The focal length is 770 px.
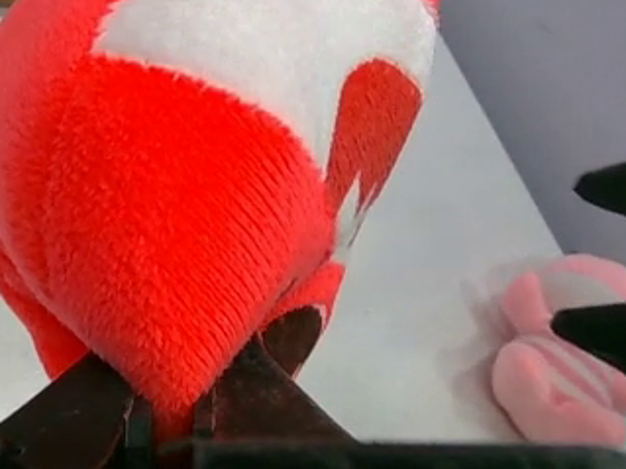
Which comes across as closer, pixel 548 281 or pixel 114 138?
pixel 114 138

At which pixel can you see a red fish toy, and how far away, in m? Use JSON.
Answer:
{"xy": [216, 128], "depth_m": 0.099}

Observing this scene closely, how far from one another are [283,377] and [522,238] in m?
0.649

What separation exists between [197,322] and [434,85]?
26.81 inches

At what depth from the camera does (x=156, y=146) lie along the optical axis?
0.097 metres

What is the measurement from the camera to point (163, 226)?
0.095 m

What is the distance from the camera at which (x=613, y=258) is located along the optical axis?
0.777 m

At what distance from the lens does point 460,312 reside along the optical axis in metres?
0.609

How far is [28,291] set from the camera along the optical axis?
11.2 cm

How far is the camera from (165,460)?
0.291 ft

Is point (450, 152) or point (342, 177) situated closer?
point (342, 177)

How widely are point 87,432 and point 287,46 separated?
0.197 ft

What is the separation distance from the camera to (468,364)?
1.924 ft

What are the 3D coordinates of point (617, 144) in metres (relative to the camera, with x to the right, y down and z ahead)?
(0.285, -0.086, 0.761)

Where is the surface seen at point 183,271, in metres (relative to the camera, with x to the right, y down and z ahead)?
(-0.016, 0.005, 0.095)

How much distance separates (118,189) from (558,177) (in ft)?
2.483

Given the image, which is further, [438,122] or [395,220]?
[438,122]

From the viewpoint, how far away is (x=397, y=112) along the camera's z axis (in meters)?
0.129
